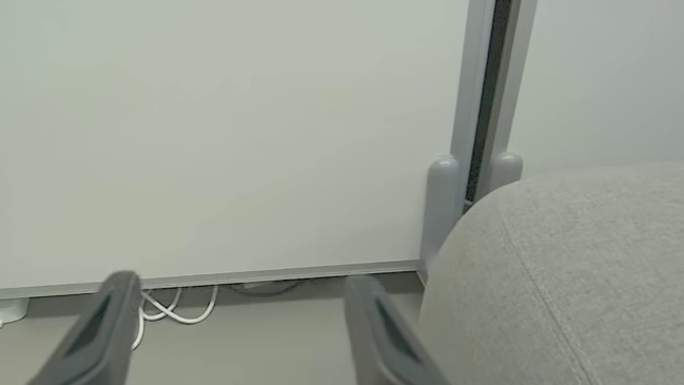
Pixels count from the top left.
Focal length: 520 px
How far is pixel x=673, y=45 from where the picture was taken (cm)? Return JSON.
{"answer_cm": 67.3}

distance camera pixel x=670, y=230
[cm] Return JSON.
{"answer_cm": 34.4}

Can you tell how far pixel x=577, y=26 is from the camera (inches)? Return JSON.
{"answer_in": 25.7}

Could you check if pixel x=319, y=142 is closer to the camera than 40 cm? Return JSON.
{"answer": false}

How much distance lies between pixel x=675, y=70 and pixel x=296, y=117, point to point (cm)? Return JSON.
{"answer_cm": 44.6}

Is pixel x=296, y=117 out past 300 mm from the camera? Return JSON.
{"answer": true}

